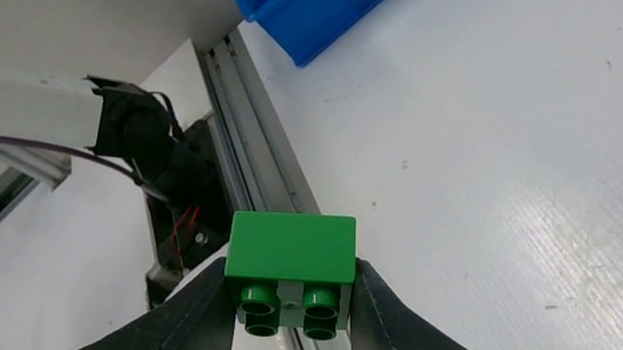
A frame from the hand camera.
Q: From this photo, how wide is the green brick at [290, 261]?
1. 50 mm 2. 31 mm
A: 2
